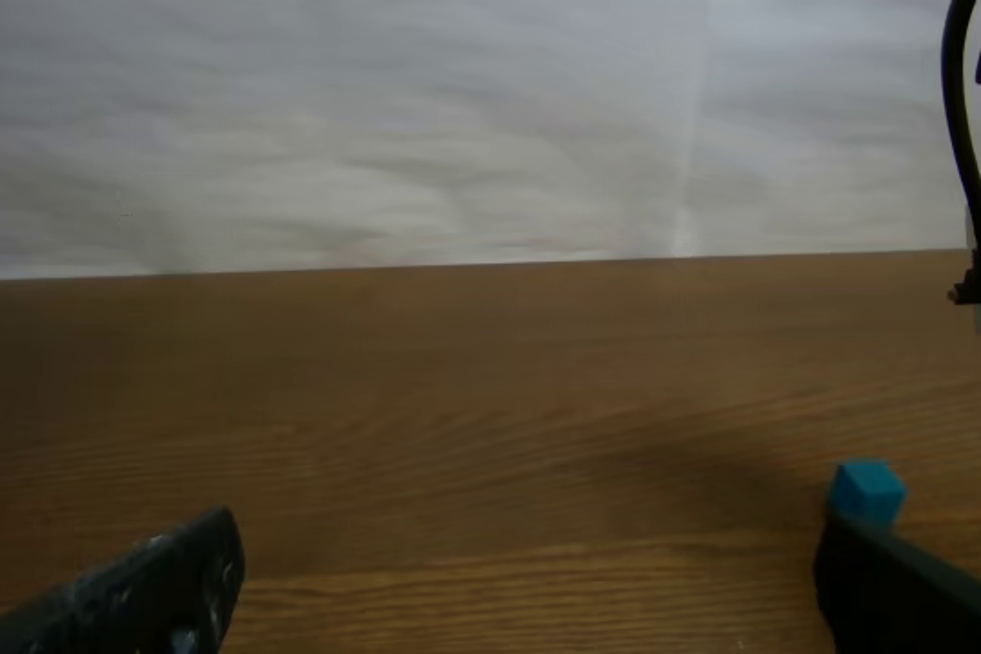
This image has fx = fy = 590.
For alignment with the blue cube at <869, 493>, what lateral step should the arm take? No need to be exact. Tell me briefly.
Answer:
Maybe 17cm to the right.
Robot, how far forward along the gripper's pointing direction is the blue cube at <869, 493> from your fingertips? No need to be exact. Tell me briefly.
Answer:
It's 18cm.
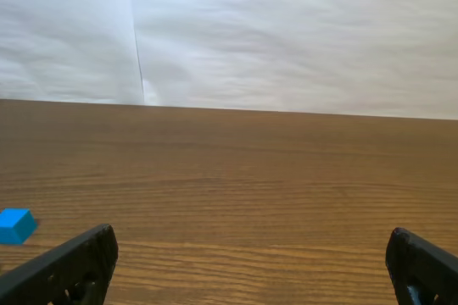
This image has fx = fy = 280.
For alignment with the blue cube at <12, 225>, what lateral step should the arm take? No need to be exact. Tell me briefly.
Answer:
Maybe 25cm to the left.
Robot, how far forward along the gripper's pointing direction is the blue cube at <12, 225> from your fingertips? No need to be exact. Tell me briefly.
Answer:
It's 14cm.
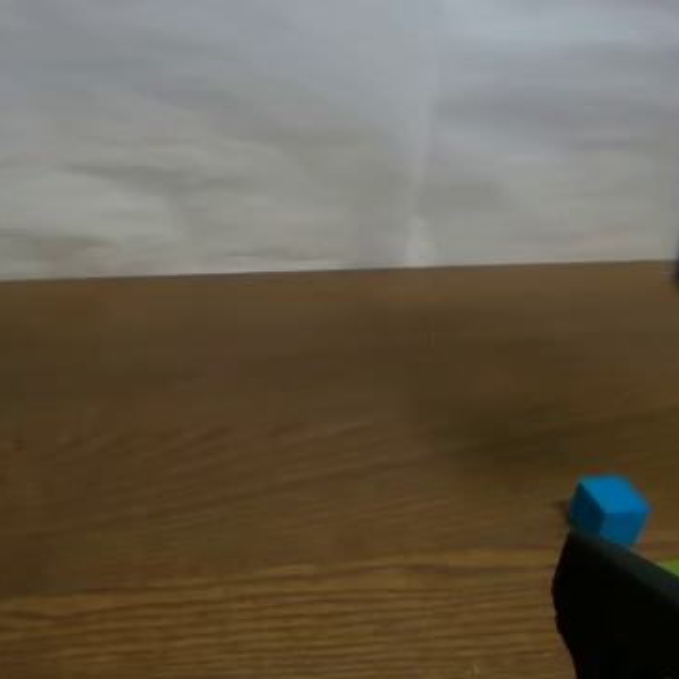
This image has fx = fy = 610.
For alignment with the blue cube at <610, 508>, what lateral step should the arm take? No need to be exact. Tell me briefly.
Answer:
Maybe 18cm to the right.
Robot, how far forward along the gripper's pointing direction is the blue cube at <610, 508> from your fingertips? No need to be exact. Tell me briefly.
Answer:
It's 19cm.
